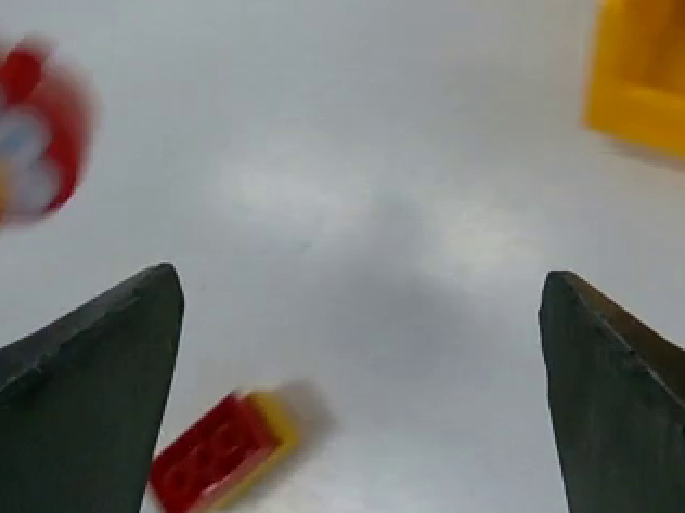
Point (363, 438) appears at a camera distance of 42cm.
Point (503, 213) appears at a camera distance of 41cm.
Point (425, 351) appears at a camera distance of 42cm.
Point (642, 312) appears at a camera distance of 38cm.
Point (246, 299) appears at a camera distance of 46cm.
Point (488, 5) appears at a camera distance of 42cm.
